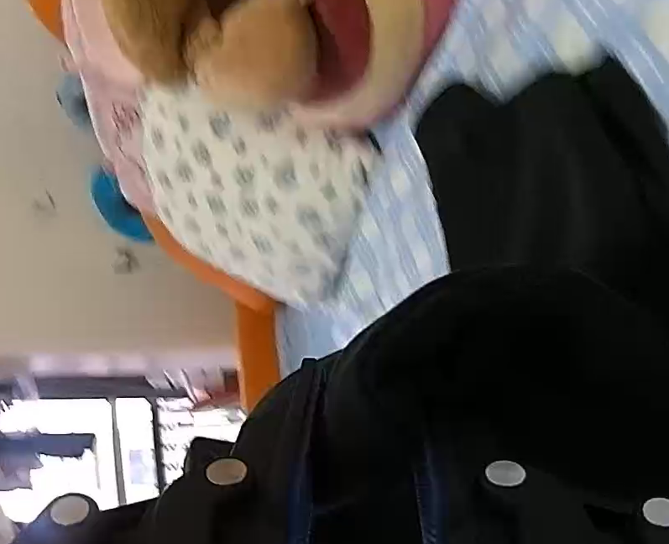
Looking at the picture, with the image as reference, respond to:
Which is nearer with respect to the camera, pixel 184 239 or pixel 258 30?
pixel 258 30

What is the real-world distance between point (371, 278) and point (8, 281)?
1.515 m

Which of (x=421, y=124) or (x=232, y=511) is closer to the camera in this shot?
(x=232, y=511)

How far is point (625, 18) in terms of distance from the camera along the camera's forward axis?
8.64 inches

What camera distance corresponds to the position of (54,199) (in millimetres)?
1539

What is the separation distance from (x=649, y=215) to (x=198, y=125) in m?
0.617

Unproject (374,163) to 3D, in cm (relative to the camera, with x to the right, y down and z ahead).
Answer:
(5.0, -13.5, 63.9)

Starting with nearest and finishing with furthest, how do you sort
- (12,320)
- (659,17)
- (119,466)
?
(659,17), (12,320), (119,466)

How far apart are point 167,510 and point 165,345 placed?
1690mm

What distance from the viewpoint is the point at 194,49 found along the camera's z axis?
46.1 centimetres

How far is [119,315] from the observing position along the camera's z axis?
166.2 cm

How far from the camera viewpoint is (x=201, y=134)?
69.1cm

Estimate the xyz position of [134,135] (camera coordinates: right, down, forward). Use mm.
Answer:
(-372, -246, 887)

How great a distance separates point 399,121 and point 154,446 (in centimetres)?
295.6

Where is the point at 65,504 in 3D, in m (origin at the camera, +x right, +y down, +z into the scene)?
(-0.042, 0.036, 0.067)

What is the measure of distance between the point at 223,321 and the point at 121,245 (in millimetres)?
469

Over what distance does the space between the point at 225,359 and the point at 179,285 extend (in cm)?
30.7

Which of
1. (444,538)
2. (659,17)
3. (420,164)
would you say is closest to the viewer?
(444,538)

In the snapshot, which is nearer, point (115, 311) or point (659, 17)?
point (659, 17)

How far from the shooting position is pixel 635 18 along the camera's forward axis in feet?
0.700

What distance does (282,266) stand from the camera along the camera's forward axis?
81.0 centimetres

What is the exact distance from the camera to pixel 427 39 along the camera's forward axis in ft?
1.423

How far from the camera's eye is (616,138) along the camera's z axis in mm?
223
